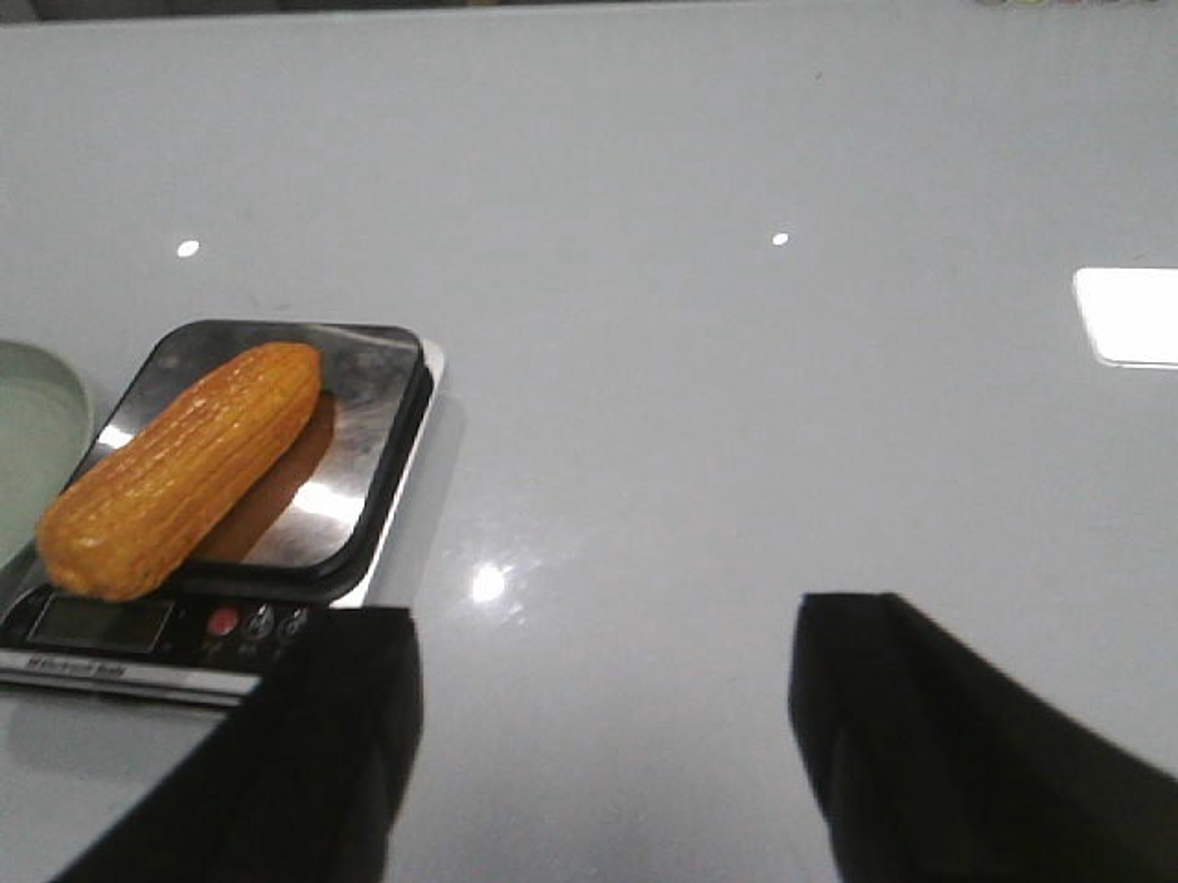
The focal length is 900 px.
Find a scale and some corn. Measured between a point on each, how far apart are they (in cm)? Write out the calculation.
Scale: at (297, 547), depth ≈ 36.0 cm
Corn: at (124, 525), depth ≈ 32.9 cm
Gap in the image plane ≈ 5.4 cm
Depth gap = 36.0 − 32.9 = 3.1 cm
Straight-line distance = √(gap in the image plane² + depth gap²) = √(5.4² + 3.1²) = 6.2 cm
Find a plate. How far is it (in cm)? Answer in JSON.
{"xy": [46, 409], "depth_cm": 46.8}
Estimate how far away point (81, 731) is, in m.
0.357
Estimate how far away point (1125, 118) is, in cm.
56.9
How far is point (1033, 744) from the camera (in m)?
0.081
